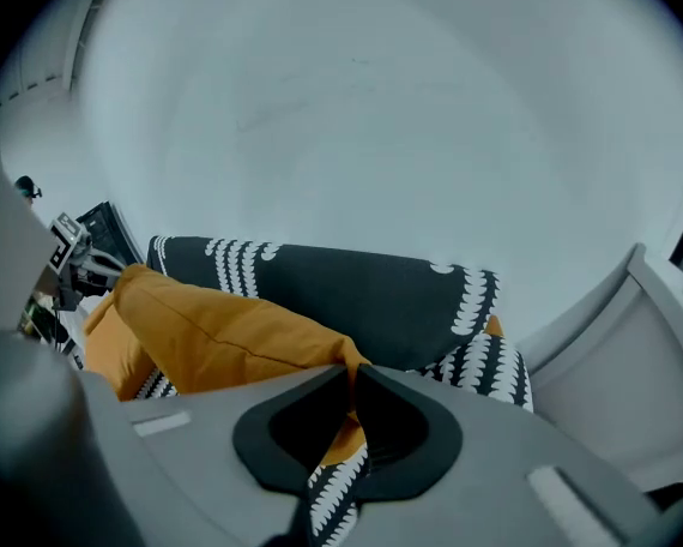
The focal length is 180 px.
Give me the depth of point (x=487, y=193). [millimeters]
approximately 247 mm

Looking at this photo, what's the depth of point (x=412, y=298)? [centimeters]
approximately 35.5 cm

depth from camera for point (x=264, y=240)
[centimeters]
approximately 49.9 cm

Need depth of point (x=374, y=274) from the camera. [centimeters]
approximately 37.8 cm

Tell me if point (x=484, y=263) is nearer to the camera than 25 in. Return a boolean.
true

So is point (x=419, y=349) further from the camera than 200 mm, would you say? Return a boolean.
true

